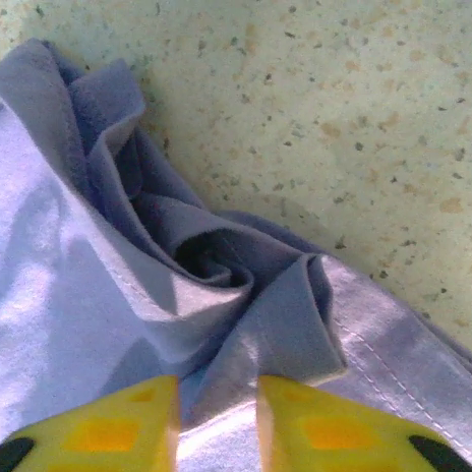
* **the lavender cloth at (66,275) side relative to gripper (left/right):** Left.
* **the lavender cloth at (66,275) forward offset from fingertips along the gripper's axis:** 5.6 centimeters.
